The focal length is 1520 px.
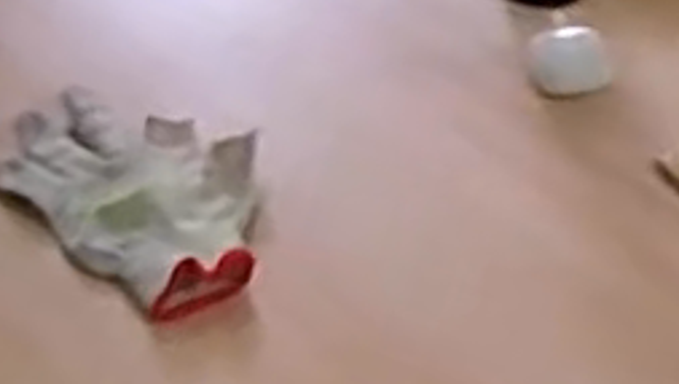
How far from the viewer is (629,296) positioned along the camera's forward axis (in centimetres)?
84.6

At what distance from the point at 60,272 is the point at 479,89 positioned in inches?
11.53

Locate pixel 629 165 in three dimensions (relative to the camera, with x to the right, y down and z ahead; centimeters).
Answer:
(17.6, -1.6, 91.6)

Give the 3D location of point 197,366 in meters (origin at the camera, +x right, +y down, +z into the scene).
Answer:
(-0.077, 0.094, 0.816)

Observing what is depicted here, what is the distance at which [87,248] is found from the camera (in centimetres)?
86.0

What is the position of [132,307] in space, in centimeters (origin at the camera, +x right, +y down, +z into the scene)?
(-11.4, 6.4, 84.1)

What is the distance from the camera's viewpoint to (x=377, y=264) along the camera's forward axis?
866 millimetres

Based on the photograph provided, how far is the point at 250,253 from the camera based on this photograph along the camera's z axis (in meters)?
0.850

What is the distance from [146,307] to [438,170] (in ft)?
0.647

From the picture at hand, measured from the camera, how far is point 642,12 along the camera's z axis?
3.374ft

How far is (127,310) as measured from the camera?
839 millimetres

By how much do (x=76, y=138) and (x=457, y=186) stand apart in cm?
23.5

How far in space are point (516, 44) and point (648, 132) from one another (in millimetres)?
120

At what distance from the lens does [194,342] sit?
2.710 feet

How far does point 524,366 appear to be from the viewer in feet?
2.681

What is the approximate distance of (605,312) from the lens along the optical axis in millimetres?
840
